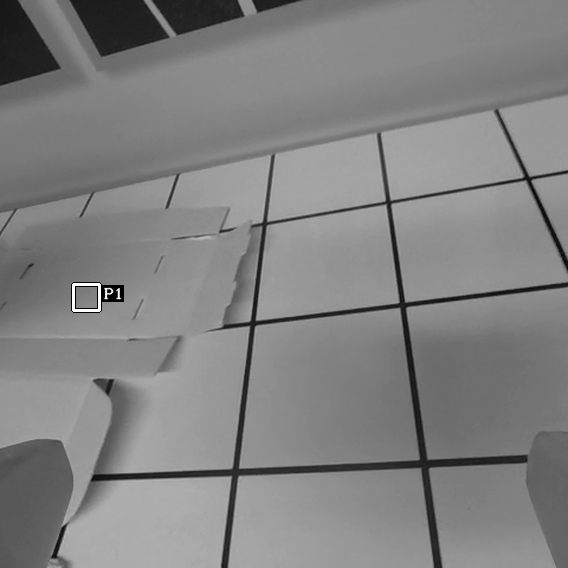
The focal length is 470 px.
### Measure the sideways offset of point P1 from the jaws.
Left: 167 millimeters

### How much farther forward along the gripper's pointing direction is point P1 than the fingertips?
Around 272 millimeters

